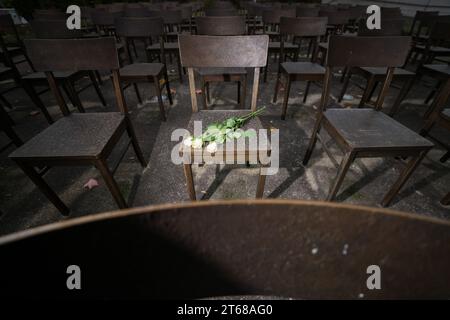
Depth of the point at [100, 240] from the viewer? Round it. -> About 35 cm.
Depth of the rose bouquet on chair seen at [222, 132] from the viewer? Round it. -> About 107 cm.
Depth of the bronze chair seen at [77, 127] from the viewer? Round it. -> About 121 cm.
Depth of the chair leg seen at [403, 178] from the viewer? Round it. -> About 119 cm.
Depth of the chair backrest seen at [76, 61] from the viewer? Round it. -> About 118 cm.
